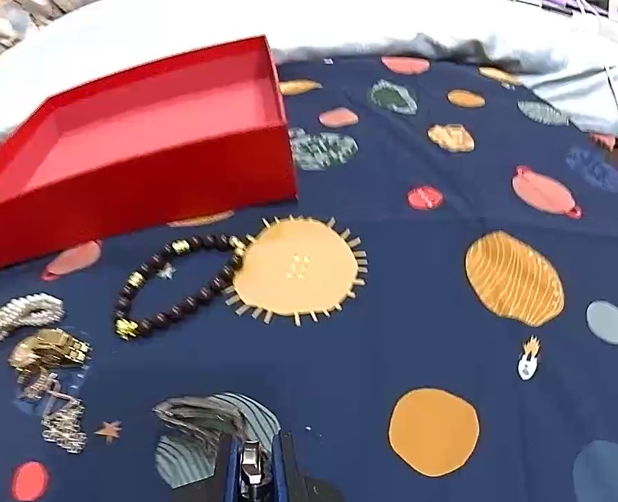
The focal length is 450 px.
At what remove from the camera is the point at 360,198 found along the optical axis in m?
0.259

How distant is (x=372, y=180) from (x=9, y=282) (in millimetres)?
243

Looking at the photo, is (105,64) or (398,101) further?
(105,64)

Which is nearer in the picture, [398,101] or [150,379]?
[150,379]

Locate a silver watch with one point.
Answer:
(251, 474)

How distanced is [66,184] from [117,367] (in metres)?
0.115

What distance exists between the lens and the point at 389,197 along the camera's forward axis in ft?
0.847

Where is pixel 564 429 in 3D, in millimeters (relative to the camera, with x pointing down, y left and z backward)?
(62, -101, -142)

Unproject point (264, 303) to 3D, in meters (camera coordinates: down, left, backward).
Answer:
(0.024, 0.021, -0.206)

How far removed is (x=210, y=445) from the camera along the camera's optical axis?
0.155 m

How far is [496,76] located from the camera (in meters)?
0.424

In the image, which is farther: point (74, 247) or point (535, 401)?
point (74, 247)

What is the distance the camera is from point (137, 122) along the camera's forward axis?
406 mm

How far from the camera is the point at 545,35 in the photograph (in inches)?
18.53

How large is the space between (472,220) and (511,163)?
8.1 cm

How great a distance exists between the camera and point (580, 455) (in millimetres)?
133

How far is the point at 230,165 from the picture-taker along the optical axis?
24.1cm

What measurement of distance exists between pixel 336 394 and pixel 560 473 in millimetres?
93
